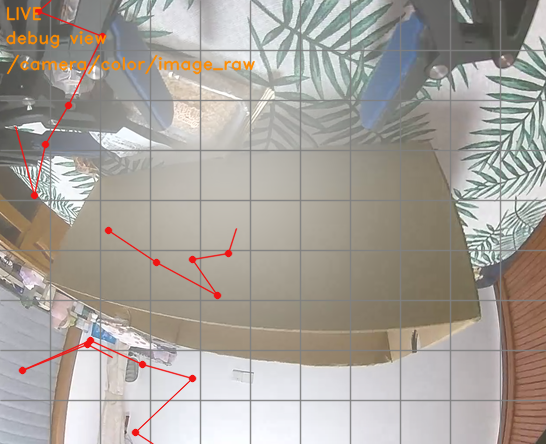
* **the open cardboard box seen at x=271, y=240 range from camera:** 14.0 cm
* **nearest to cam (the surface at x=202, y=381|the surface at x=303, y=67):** the surface at x=303, y=67
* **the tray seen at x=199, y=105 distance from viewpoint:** 13.9 cm
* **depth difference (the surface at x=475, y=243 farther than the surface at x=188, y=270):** 12.3 cm
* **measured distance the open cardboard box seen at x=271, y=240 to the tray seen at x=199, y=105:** 8.6 cm
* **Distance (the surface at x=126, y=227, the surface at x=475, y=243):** 37.1 cm
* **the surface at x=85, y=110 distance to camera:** 11.3 cm
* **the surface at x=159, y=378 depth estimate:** 190.2 cm
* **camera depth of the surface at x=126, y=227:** 17.6 cm
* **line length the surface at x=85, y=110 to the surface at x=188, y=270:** 11.0 cm
